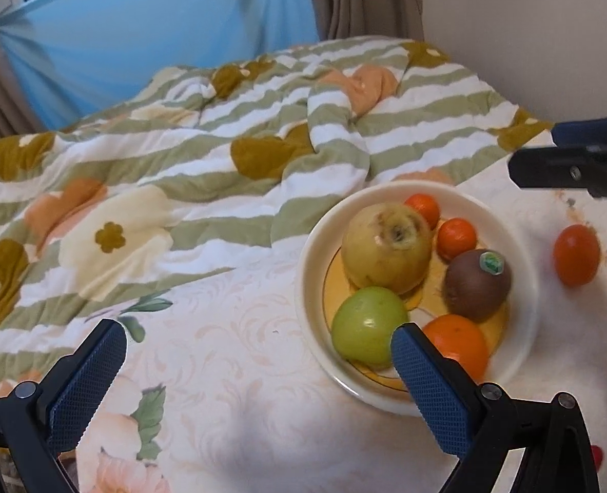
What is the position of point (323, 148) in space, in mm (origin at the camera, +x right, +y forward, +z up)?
(39, 549, 176)

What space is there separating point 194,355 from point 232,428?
0.07m

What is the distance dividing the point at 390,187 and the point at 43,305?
70.4 cm

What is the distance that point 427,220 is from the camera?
0.26 meters

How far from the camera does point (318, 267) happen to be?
0.26m

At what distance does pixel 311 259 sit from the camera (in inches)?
9.91

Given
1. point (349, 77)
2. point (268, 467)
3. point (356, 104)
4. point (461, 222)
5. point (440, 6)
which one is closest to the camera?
point (268, 467)

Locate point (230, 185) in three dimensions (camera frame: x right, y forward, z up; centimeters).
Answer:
(-14.6, 61.5, 12.2)

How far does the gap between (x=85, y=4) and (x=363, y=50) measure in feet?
3.62

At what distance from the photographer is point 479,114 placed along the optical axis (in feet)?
2.19

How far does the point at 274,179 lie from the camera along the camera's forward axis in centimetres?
61.1

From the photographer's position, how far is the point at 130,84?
42.29 inches

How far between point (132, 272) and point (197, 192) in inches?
8.16

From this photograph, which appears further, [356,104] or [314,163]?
[356,104]

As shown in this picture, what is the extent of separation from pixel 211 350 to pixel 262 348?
45mm

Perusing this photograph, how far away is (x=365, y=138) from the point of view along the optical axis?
0.69 m

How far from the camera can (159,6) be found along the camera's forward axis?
888mm

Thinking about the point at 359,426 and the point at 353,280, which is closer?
the point at 359,426

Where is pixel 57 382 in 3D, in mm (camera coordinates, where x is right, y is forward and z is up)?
(-63, 59, -38)

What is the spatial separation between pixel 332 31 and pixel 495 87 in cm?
71.1

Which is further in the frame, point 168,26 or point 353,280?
point 168,26

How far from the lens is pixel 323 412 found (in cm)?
20.9

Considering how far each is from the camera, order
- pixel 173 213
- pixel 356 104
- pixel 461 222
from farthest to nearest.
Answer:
pixel 356 104, pixel 173 213, pixel 461 222
